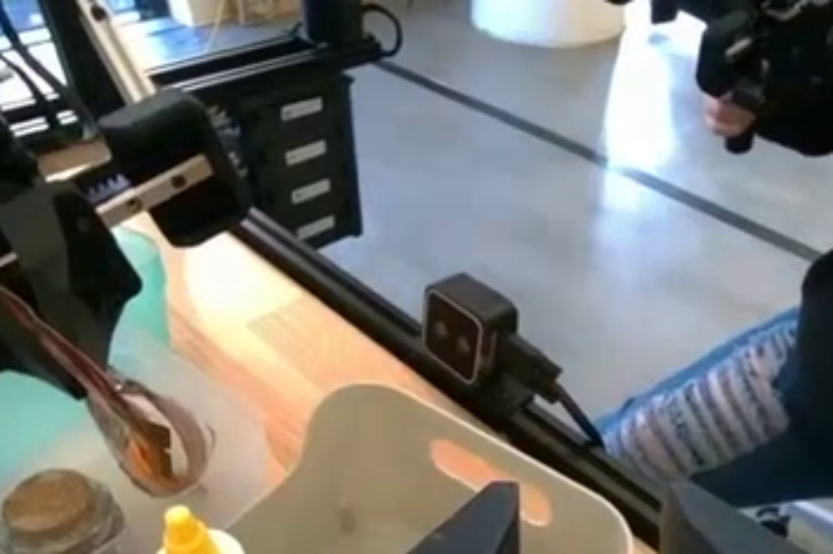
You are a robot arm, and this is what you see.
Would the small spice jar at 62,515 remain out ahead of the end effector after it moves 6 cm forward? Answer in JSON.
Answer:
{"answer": true}
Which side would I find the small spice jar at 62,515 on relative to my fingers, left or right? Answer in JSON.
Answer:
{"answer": "left"}
